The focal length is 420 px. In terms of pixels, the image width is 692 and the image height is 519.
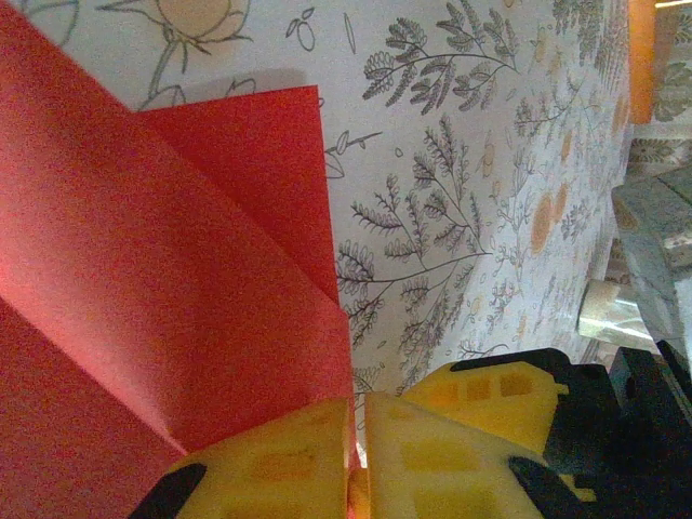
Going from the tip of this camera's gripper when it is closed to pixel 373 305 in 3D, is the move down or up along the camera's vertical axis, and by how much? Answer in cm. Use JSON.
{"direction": "up", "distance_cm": 2.1}

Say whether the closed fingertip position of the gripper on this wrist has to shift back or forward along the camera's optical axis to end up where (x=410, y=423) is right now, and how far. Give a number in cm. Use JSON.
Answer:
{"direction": "back", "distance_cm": 1.8}

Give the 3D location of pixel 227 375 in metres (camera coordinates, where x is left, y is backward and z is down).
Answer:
(0.023, -0.079, 0.022)

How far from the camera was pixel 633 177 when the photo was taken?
0.573 meters

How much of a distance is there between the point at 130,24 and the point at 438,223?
0.369ft

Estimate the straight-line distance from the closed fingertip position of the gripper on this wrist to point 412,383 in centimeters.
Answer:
7.3

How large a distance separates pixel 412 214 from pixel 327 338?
0.051m

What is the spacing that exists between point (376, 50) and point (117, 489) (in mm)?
107

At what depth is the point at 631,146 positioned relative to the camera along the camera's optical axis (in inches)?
22.12

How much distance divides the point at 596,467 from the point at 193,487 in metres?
0.124

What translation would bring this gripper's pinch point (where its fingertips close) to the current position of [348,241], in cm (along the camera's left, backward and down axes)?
(0.2, -1.9, -3.9)

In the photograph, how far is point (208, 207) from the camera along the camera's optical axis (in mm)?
71

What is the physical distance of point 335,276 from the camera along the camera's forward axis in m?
0.108

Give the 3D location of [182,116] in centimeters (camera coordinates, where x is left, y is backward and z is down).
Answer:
(2.8, -7.0, -2.4)

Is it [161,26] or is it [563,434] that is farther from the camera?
[563,434]

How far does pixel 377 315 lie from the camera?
0.433 feet

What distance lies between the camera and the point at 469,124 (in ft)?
0.508

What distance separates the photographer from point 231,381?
3.16 inches

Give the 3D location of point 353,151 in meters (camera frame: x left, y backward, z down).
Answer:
(-0.001, -0.107, -0.027)

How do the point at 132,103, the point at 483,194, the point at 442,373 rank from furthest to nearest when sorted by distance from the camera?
the point at 483,194 > the point at 442,373 > the point at 132,103

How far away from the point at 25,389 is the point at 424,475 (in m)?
0.056

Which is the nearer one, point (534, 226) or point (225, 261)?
point (225, 261)

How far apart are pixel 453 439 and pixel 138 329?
0.177ft

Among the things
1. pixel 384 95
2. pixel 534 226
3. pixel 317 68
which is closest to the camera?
pixel 317 68

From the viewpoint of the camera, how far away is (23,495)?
0.059 metres

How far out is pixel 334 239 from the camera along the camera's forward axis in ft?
0.355
